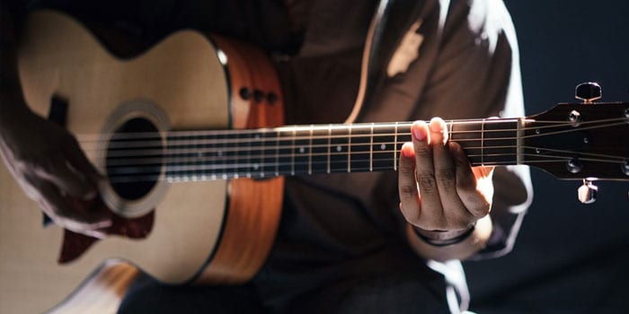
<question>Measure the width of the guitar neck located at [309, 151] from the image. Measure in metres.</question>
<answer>0.053</answer>
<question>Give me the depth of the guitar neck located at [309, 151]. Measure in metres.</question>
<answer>1.176</answer>
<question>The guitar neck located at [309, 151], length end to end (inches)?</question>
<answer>17.6</answer>
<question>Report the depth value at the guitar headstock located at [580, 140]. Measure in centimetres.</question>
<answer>99.7</answer>
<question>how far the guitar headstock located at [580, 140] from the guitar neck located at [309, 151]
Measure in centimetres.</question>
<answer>31.4</answer>
